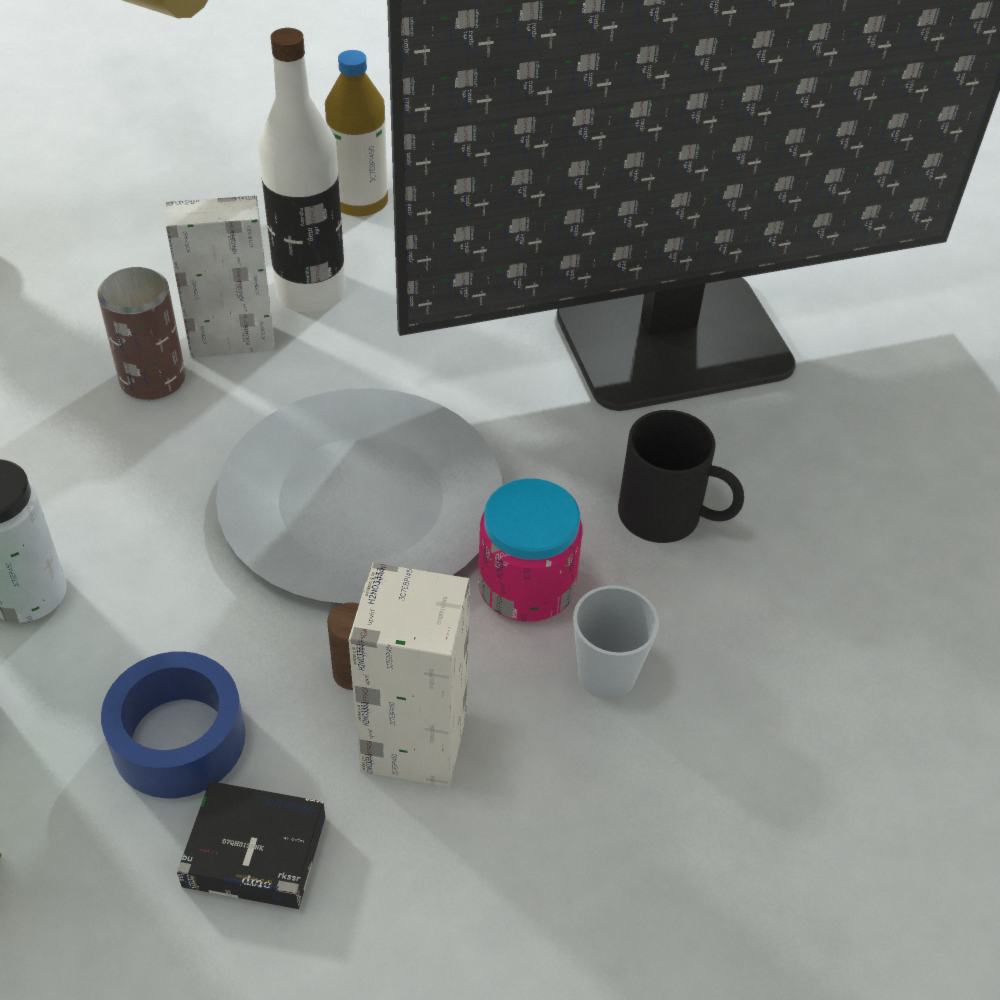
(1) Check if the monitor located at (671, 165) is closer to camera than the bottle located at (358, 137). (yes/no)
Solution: Yes
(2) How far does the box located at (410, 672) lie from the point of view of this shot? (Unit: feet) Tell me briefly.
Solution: Around 3.2 feet.
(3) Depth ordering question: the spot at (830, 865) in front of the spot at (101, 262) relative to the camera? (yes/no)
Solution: Yes
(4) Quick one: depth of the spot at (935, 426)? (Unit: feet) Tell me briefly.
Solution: 4.5 feet or so.
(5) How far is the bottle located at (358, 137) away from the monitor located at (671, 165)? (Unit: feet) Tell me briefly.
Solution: approx 1.3 feet
